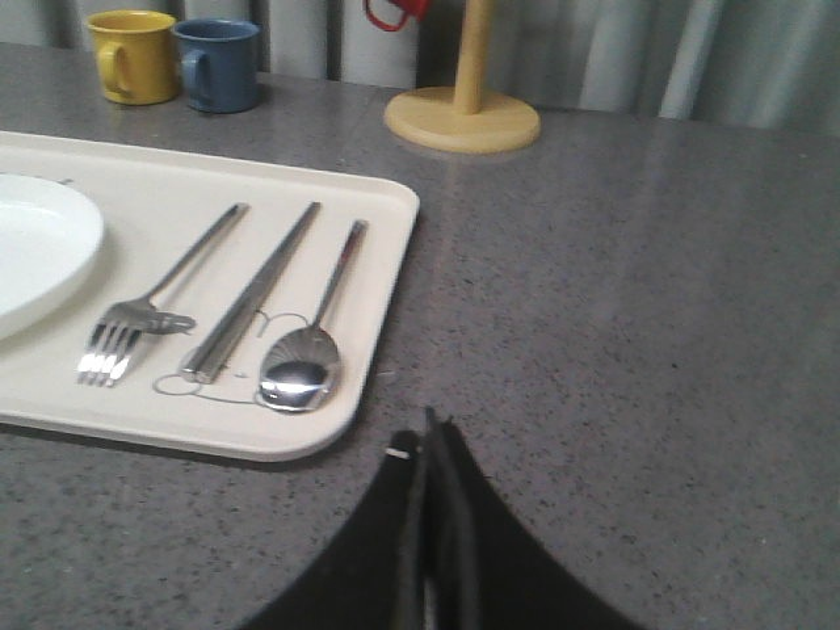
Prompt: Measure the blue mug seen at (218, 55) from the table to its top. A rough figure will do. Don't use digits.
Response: Seven centimetres.

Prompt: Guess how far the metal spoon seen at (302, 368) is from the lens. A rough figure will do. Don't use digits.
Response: Thirty centimetres.

